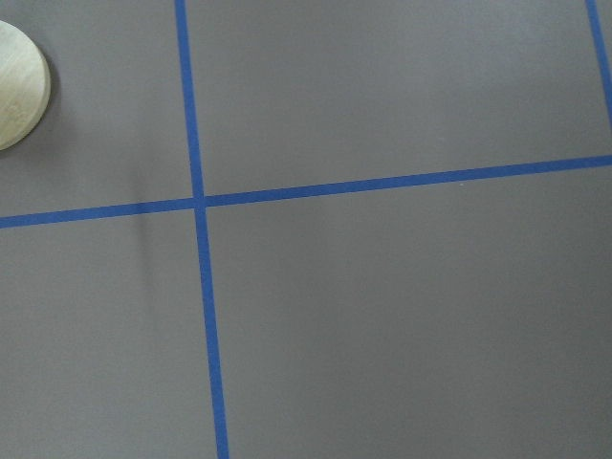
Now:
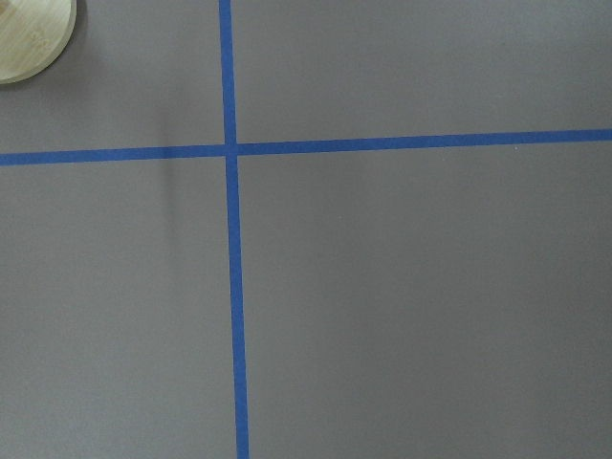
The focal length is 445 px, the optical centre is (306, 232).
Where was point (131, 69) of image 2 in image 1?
[103, 134]
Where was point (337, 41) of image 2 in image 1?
[290, 98]
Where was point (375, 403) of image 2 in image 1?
[348, 431]
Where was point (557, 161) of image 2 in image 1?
[498, 193]
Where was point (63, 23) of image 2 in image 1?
[38, 96]
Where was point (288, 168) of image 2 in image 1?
[253, 216]
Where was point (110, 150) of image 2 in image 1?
[86, 209]
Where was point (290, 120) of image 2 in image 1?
[252, 172]
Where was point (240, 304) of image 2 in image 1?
[215, 346]
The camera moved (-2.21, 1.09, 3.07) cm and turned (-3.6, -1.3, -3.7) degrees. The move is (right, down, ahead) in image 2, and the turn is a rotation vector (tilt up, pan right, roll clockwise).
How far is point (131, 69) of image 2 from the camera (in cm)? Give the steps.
Same point in image 1: (103, 134)
Lens distortion: small
With the camera's turn undone = (103, 134) rotated by (3.6, 1.3, 3.7) degrees = (119, 93)
Parallax in y = 93 - 69 = 24 px
Pixels from centre = 93 - 232 = -139 px
Depth = (focal length * move down - pixels from centre * move ahead) / parallax = (445 * 1.09 - (-139) * 3.07) / 24 = (485.05 - (-426.73)) / 24 = 911.78 / 24 = 38.0 cm
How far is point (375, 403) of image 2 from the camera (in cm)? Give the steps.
Same point in image 1: (348, 431)
Lens distortion: small
With the camera's turn undone = (348, 431) rotated by (3.6, 1.3, 3.7) degrees = (345, 401)
Parallax in x = 345 - 375 = -30 px
Pixels from centre = 345 - 306 = 39 px
Depth = (focal length * move right - pixels from centre * move ahead) / parallax = (445 * (-2.21) - 39 * 3.07) / (-30) = (-983.45 - 119.73) / (-30) = -1103.18 / (-30) = 36.8 cm
